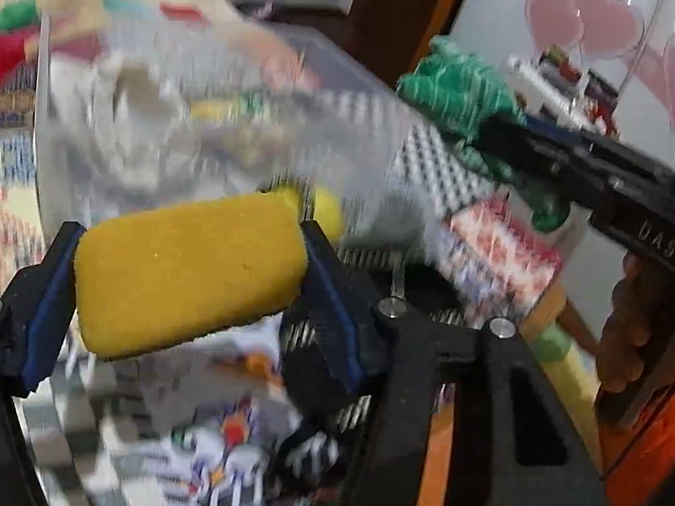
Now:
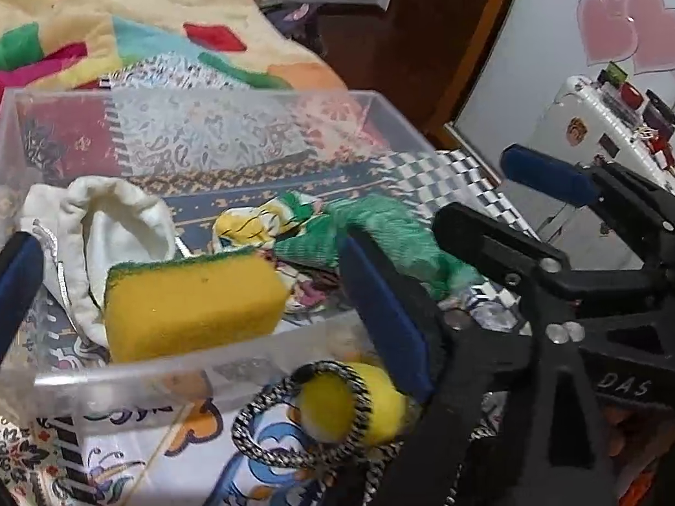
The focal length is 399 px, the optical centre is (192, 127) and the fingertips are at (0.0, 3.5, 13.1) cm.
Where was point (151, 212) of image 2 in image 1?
[166, 83]
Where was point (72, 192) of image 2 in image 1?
[108, 64]
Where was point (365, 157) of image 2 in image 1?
[309, 94]
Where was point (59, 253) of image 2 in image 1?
[95, 113]
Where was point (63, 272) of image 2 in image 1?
[98, 127]
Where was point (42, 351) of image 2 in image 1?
[79, 195]
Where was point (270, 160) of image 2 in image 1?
[232, 88]
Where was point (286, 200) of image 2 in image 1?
[244, 97]
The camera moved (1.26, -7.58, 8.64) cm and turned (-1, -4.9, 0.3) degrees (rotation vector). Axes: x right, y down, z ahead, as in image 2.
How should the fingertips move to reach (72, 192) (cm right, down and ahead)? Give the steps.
In image 1: (108, 64)
Lens distortion: small
Corrected for the turn = (108, 64) rotated by (1, 4.9, -0.3) degrees = (143, 58)
Shift in y = 58 - 192 = -134 px
Pixels from centre = 58 - 127 = -69 px
Depth = (focal length · move down - pixels from centre · move ahead) / shift = (399 · (-7.58) - (-69) · 8.64) / (-134) = (-3024.42 - (-596.16)) / (-134) = -2428.26 / (-134) = 18.1 cm
Right of the camera ≈ -5.7 cm
Down from the camera ≈ 3.1 cm
From the fingertips = (right, down, depth) - fingertips = (-5.7, 3.1, 18.1) - (0.0, 3.5, 13.1) = (-5.7, -0.4, 5.0) cm
If I closed now, would that point be between the fingertips? no
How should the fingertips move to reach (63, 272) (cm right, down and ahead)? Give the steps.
In image 1: (98, 127)
Lens distortion: too large to triangulate
Estimated depth ≈ 16.1 cm
Right of the camera ≈ -5.7 cm
Down from the camera ≈ 6.4 cm
From the fingertips = (right, down, depth) - fingertips = (-5.7, 6.4, 16.1) - (0.0, 3.5, 13.1) = (-5.7, 2.9, 3.0) cm
If I closed now, would that point be between the fingertips? no
